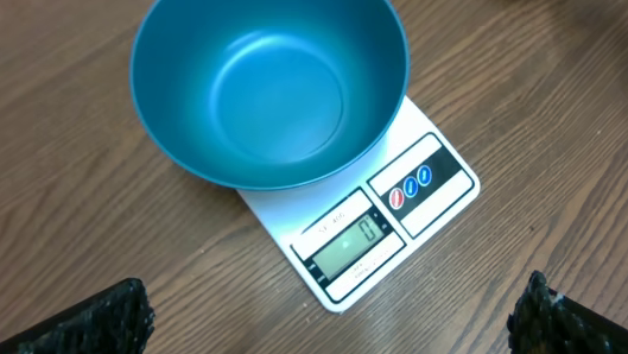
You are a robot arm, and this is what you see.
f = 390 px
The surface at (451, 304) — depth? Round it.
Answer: About 11in.
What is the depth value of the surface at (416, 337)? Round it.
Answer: About 11in.
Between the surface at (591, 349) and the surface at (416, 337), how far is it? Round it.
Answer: About 9in.
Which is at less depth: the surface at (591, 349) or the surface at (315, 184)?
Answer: The surface at (591, 349).
